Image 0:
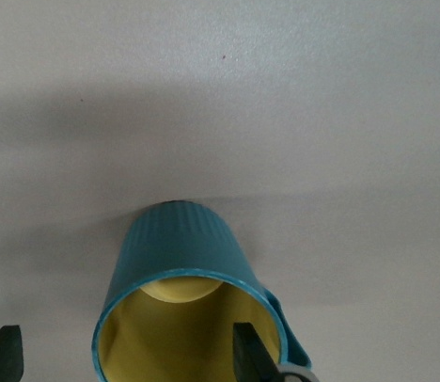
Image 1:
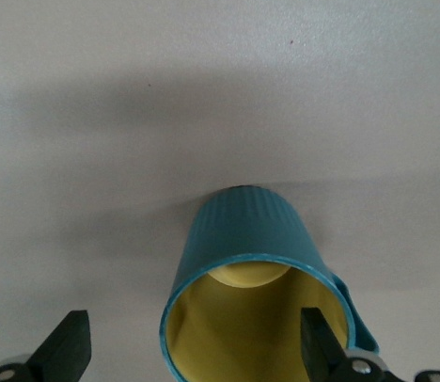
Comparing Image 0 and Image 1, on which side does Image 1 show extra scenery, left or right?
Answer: left
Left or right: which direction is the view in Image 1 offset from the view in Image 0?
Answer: left
